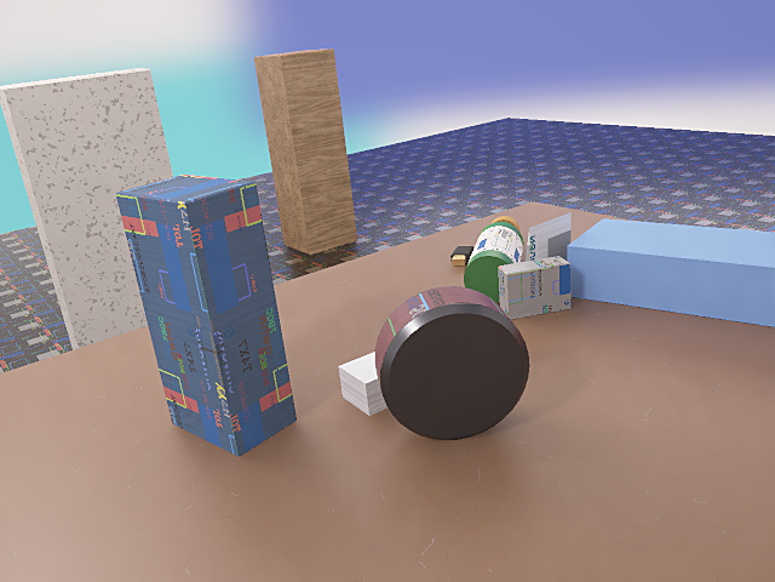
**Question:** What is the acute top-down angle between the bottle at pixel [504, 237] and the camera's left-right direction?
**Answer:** roughly 76 degrees

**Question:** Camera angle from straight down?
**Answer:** roughly 69 degrees

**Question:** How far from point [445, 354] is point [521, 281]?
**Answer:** roughly 18.1 centimeters

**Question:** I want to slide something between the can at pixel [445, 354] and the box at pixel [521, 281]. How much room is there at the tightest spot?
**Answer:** roughly 12.4 centimeters

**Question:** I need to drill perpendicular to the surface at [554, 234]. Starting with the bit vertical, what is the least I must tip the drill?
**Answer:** roughly 90 degrees

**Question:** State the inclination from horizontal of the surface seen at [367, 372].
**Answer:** roughly 0 degrees

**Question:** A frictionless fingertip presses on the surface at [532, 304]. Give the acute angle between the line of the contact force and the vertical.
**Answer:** roughly 90 degrees

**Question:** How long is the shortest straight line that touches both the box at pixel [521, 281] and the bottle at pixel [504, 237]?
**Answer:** roughly 0.9 centimeters

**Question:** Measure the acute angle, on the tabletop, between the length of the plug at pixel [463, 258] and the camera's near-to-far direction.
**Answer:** roughly 21 degrees

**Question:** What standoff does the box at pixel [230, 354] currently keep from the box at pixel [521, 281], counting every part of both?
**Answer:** roughly 19.6 centimeters

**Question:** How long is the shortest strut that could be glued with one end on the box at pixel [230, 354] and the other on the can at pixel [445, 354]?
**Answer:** roughly 5.7 centimeters

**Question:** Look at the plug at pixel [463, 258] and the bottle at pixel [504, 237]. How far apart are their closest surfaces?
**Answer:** roughly 1.2 centimeters

